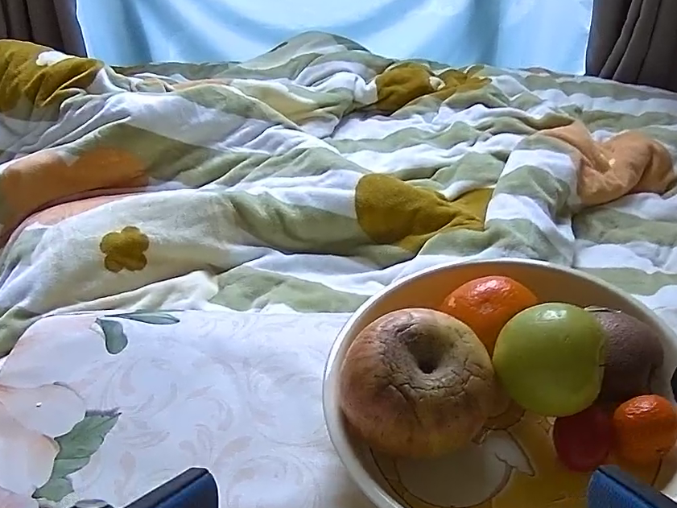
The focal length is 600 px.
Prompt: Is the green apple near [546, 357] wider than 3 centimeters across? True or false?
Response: True.

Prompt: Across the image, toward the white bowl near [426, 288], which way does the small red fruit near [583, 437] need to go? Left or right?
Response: left

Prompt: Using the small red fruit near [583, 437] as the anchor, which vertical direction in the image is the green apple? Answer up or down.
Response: up

